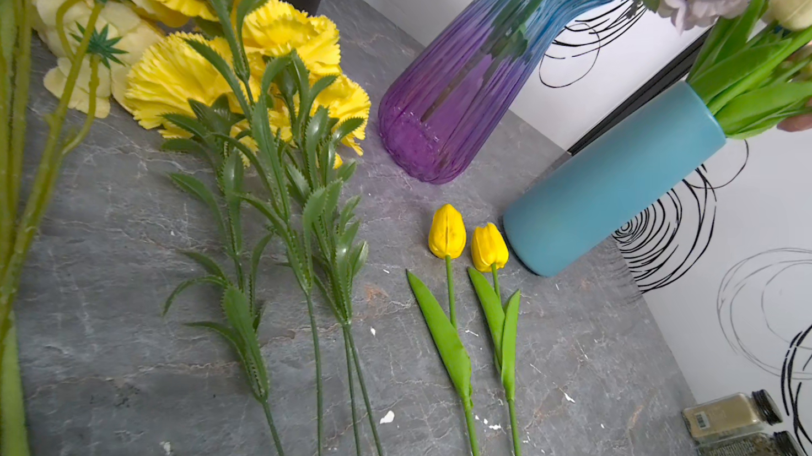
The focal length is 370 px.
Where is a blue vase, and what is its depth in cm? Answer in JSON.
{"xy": [653, 148], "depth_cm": 34.3}
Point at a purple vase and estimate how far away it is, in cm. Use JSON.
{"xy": [447, 100], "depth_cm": 32.7}
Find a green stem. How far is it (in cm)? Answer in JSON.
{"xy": [473, 442], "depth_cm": 25.8}
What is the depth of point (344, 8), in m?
0.455
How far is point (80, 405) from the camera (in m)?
0.144
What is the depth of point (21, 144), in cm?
15.4
